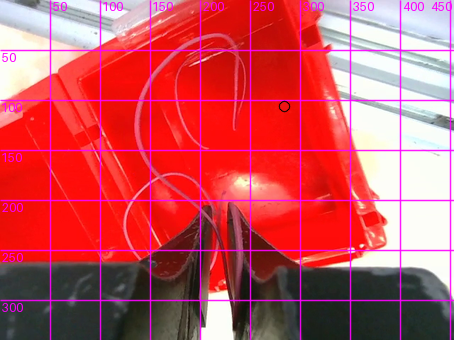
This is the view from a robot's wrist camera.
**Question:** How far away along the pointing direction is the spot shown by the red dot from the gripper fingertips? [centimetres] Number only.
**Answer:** 8.1

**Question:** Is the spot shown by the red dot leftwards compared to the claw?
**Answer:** no

